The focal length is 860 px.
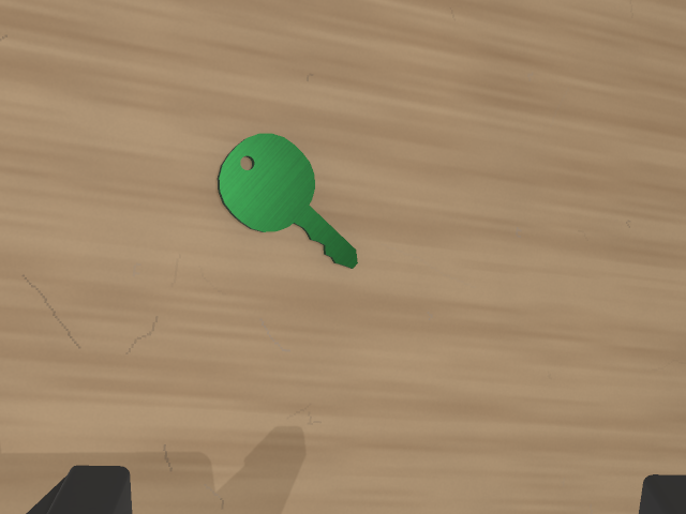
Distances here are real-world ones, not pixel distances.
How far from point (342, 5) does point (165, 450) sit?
0.136m

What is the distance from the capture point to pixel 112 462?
9.03 inches

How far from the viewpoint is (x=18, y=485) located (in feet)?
0.727

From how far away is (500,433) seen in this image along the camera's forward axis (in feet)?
0.884

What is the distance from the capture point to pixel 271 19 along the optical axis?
243mm

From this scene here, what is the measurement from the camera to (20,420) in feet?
0.727

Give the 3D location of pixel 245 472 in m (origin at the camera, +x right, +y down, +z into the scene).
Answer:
(-0.027, 0.061, 0.242)

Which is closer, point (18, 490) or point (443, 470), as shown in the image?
point (18, 490)

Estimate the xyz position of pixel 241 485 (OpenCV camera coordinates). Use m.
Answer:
(-0.029, 0.064, 0.242)

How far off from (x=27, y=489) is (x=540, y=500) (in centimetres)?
15.5

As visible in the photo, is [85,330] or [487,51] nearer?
[85,330]

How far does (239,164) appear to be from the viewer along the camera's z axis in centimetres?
23.7

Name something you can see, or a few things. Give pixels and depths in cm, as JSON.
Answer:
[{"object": "key", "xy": [278, 193], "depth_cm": 24.1}]

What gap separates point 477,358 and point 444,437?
0.026 metres

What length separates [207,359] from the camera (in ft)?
0.780

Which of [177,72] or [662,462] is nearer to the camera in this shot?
[177,72]

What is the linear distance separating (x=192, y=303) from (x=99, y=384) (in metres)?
0.033

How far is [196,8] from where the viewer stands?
0.773 feet
